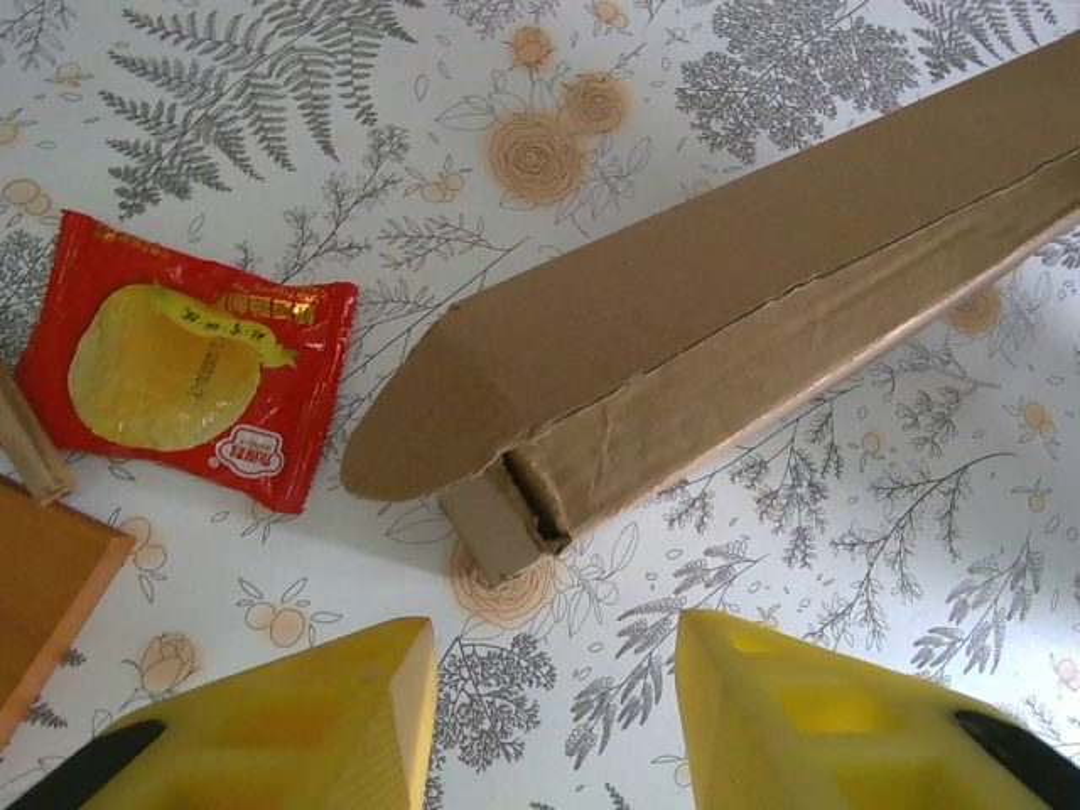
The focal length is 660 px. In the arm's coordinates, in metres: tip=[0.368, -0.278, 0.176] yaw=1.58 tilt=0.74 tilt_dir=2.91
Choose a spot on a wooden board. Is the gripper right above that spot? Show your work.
Wooden board: pixel (61, 557)
Where the gripper would land: (466, 607)
Gap right in the image ≈ -0.128 m
Gap up in the image ≈ 0.017 m
Image right, in the arm's axes = (cos(yaw), sin(yaw)) = (cos(1.58), sin(1.58)) = (-0.009, 1.000)
Image up, in the arm's axes = (-sin(yaw), cos(yaw)) = (-1.000, -0.009)
Move = gap right × image right + gap up × image up = -0.128 × (-0.009, 1.000) + 0.017 × (-1.000, -0.009) = (-0.016, -0.128) m
New position = tip + move = (0.368, -0.278) + (-0.016, -0.128) = (0.352, -0.406) m
Length of the move = √((-0.016)² + (-0.128)²) = 0.129 m
Lined up (within 0.02 m)? 0.129 ≥ 0.02, so no
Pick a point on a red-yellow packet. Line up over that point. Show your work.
Red-yellow packet: pixel (174, 358)
Where the gripper would land: (466, 607)
Gap right in the image ≈ -0.103 m
Gap up in the image ≈ 0.083 m
Image right, in the arm's axes = (cos(yaw), sin(yaw)) = (cos(1.58), sin(1.58)) = (-0.009, 1.000)
Image up, in the arm's axes = (-sin(yaw), cos(yaw)) = (-1.000, -0.009)
Move = gap right × image right + gap up × image up = -0.103 × (-0.009, 1.000) + 0.083 × (-1.000, -0.009) = (-0.082, -0.104) m
New position = tip + move = (0.368, -0.278) + (-0.082, -0.104) = (0.286, -0.382) m
Length of the move = √((-0.082)² + (-0.104)²) = 0.132 m
Lined up before moving (within 0.02 m)? 0.132 ≥ 0.02, so no
